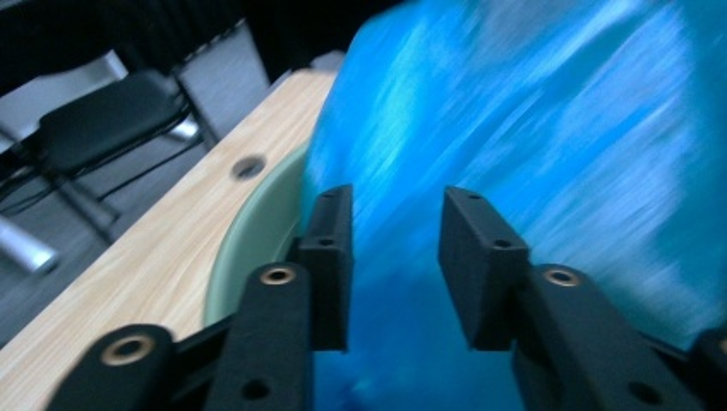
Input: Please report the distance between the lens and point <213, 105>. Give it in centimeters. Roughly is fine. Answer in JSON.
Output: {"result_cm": 186}
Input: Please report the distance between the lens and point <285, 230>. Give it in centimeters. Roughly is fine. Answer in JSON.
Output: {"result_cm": 19}
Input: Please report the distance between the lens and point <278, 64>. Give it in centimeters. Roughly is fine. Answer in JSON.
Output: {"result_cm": 155}
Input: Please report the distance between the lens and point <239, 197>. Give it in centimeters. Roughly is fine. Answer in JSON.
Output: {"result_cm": 48}
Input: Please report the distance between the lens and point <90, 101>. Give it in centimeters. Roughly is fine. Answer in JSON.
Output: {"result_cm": 112}
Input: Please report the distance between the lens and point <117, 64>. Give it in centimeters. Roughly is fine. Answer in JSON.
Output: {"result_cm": 164}
